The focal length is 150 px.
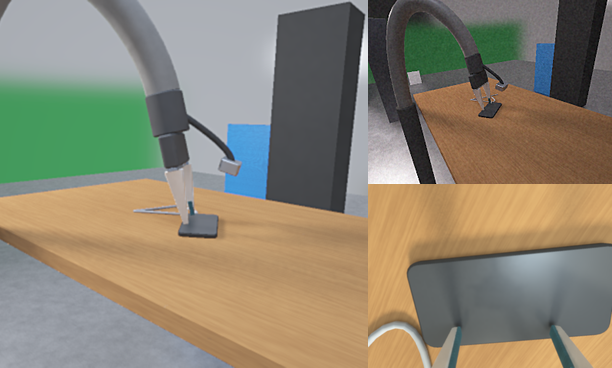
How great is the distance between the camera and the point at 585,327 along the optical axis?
11.6 centimetres

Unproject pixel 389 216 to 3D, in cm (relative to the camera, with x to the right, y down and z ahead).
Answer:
(-6.8, -4.1, 10.2)

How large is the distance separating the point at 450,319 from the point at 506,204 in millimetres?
92

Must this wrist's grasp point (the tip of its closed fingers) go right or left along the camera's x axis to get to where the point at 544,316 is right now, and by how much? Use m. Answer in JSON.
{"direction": "right", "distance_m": 0.030}

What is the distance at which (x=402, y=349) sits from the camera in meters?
0.13

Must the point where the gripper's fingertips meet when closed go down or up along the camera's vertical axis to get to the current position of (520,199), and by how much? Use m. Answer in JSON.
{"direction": "up", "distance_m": 0.091}

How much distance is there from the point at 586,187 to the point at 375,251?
152 mm

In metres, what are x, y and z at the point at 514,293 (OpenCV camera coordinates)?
(0.018, 0.013, 0.108)

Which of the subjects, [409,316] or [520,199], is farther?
[409,316]

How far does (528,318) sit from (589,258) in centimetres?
5.9

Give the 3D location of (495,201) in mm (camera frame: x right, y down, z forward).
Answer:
(3, -49, 99)

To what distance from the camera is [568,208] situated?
100 mm

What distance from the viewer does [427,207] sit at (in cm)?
10.0

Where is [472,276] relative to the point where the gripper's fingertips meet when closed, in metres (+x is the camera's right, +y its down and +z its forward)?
(-0.024, -0.040, -0.008)

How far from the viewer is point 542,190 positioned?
9.7cm

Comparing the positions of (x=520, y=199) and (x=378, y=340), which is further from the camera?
(x=378, y=340)

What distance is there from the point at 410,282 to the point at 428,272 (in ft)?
0.05

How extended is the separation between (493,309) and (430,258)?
6.0 cm

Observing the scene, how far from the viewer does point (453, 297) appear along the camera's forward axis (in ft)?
0.36

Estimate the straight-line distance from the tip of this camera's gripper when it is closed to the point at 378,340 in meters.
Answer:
0.11

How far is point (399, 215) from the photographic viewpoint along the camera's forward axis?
102mm

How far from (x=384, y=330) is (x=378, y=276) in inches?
1.74

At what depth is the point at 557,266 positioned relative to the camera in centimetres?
10.3

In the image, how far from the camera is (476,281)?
0.348 ft
